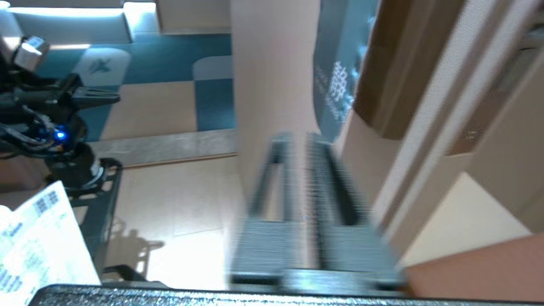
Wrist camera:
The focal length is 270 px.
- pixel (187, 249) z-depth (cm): 110
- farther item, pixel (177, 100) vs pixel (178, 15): pixel (178, 15)
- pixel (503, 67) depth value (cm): 18
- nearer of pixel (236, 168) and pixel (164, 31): pixel (236, 168)
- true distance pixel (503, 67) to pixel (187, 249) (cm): 113
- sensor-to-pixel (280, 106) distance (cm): 57
